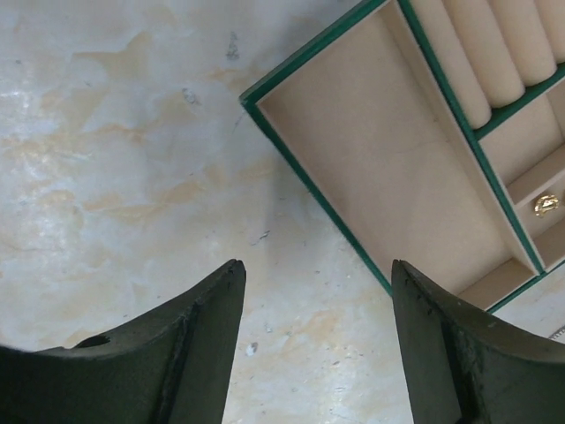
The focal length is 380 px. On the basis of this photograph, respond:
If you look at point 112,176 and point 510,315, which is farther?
point 510,315

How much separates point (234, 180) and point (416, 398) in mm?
110

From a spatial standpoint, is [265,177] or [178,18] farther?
[265,177]

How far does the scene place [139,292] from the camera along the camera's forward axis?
18.4cm

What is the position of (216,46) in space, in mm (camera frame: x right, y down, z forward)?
(-25, -64, 149)

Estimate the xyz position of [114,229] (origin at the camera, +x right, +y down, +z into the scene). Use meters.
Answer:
(-0.072, 0.007, 0.171)

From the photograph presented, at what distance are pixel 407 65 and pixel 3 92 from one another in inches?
6.16

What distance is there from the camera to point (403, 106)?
0.16 meters

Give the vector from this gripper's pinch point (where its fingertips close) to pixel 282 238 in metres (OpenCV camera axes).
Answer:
(-0.012, -0.007, 0.033)

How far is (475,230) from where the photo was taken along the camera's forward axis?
0.629ft

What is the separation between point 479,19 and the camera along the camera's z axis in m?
0.14

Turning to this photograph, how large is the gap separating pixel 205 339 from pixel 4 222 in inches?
4.78

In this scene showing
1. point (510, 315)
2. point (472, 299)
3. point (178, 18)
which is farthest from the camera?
point (510, 315)

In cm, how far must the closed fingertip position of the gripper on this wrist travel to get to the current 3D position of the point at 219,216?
5.1

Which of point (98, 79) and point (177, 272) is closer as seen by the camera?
point (98, 79)

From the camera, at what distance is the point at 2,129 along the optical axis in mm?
152

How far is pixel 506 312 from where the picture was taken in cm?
21.5

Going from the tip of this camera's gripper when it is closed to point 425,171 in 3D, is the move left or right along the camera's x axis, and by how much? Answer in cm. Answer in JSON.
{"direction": "right", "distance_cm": 5.5}

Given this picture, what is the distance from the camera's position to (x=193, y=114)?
15.7 cm

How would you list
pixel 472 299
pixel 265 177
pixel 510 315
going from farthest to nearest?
pixel 510 315
pixel 472 299
pixel 265 177

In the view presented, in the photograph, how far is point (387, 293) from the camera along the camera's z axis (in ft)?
0.66

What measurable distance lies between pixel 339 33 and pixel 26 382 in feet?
0.42

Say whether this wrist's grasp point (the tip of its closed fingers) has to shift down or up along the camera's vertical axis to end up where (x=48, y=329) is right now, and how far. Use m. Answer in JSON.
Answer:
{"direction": "down", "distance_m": 0.035}

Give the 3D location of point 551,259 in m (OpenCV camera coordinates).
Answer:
(0.136, 0.024, 0.180)

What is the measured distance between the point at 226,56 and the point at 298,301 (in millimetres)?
119

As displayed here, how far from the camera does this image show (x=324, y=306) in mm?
198

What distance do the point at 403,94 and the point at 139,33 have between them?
108 mm
